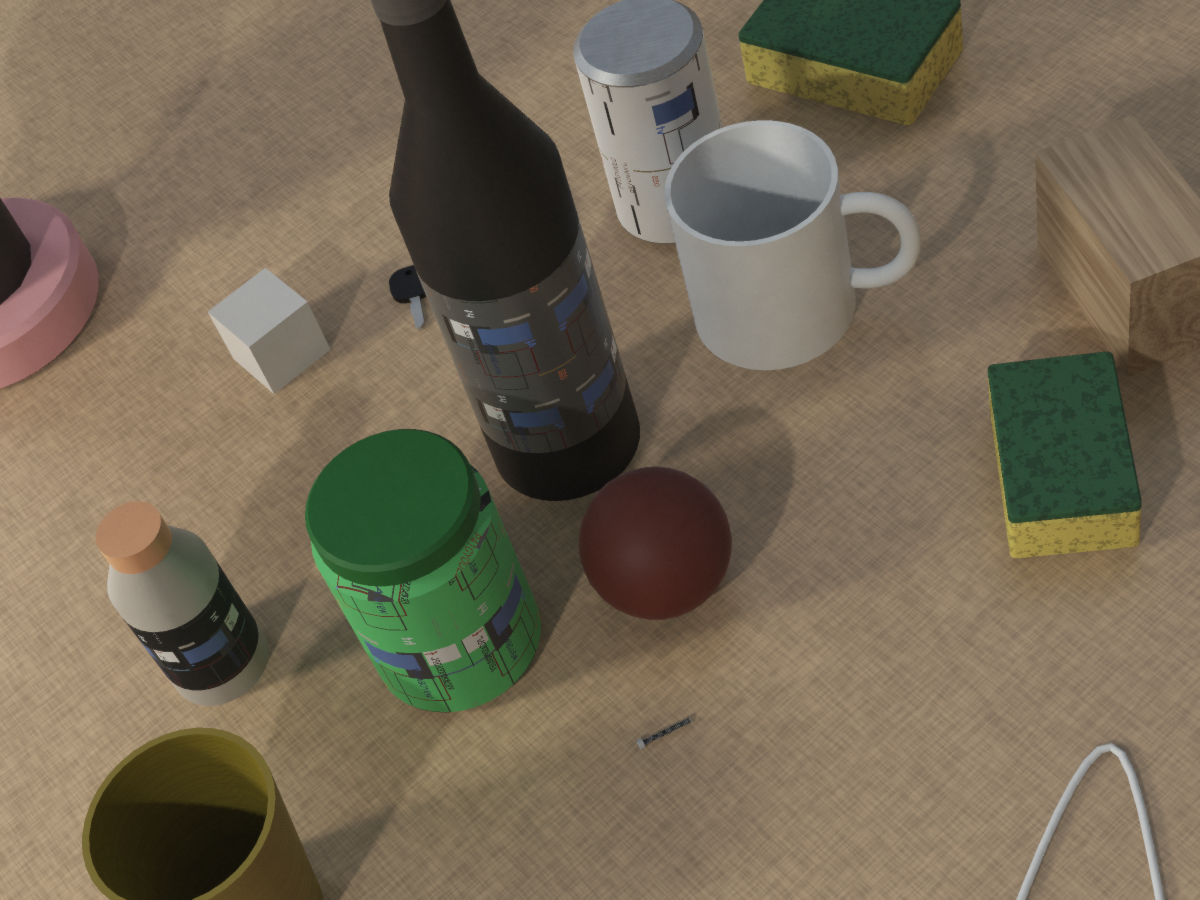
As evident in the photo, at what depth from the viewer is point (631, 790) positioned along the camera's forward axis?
82.1 cm

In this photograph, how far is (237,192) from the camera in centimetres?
111.1

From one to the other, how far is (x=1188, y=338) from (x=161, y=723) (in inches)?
20.59

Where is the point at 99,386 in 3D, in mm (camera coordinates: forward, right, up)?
(1036, -277, 35)

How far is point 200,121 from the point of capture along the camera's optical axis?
115.7 cm

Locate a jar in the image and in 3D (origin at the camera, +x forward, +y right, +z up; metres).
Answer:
(423, 569), at (0.775, -0.073, -0.049)

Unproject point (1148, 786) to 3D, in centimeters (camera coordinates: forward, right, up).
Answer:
(77.4, 22.7, -13.9)

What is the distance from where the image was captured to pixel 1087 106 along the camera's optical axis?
101.4 centimetres

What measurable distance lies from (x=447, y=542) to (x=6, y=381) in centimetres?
38.7

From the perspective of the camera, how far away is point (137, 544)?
81.2 cm

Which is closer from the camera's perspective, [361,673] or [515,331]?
[515,331]

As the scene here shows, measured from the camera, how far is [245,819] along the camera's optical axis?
0.809 m

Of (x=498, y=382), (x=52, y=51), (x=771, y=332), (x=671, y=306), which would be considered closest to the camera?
(x=498, y=382)

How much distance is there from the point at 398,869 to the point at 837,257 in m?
0.357

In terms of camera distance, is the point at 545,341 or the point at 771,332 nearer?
the point at 545,341

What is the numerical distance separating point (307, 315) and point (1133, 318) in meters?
0.421

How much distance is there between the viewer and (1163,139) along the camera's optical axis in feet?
3.244

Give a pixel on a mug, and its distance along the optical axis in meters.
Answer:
(787, 272), 0.893 meters

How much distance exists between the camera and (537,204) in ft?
2.565
